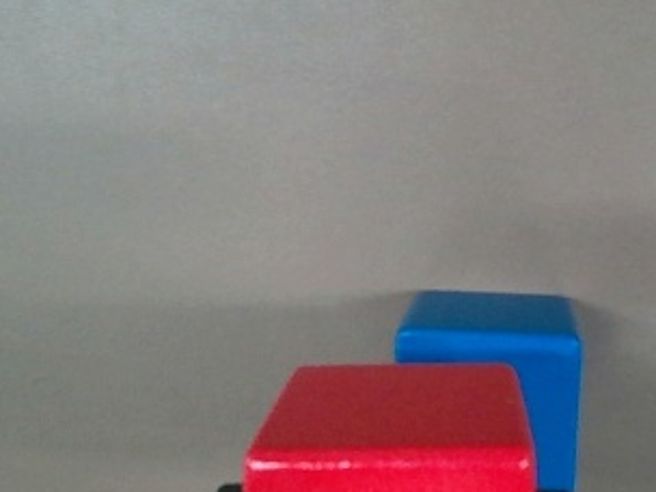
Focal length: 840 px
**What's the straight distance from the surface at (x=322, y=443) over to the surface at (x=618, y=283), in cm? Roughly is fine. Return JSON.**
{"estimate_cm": 14}

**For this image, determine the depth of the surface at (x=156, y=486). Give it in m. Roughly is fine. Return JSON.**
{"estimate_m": 0.29}

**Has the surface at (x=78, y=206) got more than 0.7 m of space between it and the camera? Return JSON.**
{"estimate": false}

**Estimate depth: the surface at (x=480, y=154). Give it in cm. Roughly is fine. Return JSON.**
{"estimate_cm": 25}

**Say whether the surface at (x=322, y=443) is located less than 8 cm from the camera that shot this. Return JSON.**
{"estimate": false}

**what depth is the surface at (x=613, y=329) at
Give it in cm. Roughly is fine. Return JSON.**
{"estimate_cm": 25}

